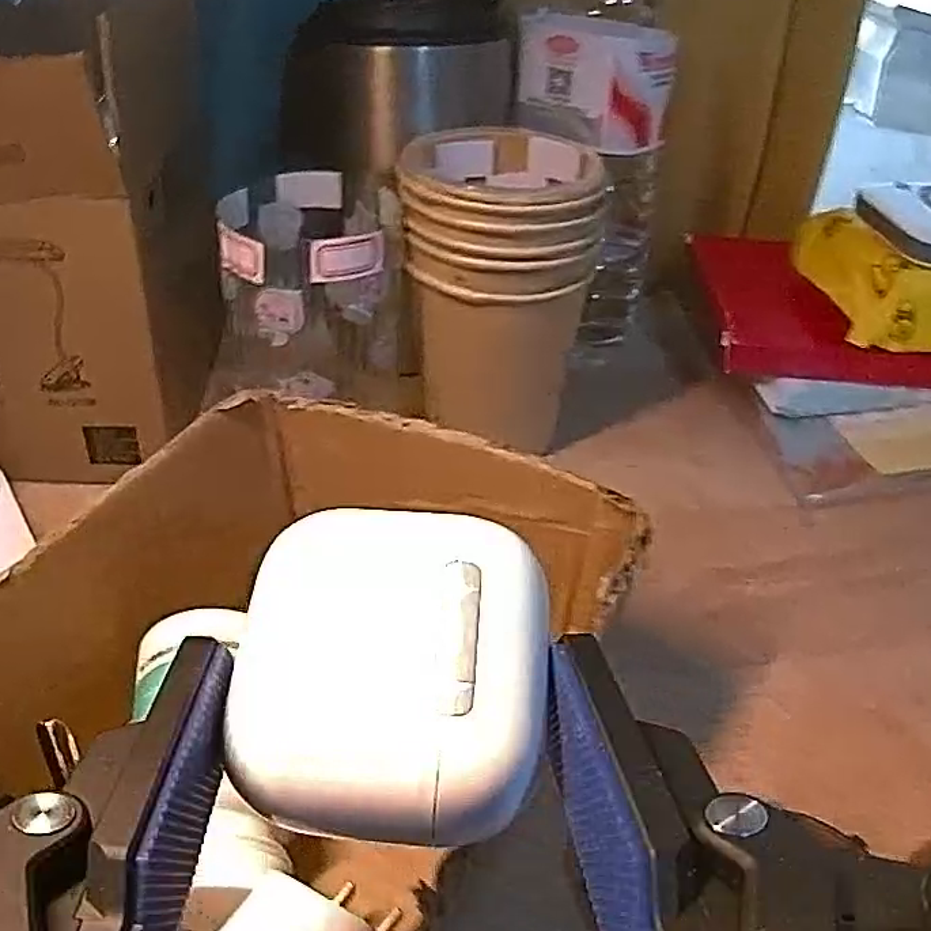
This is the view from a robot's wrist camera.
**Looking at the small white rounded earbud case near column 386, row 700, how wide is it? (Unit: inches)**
about 1.6 in

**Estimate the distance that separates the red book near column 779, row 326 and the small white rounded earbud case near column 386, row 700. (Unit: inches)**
about 12.0 in

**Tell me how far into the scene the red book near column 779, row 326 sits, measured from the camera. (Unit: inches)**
about 13.4 in

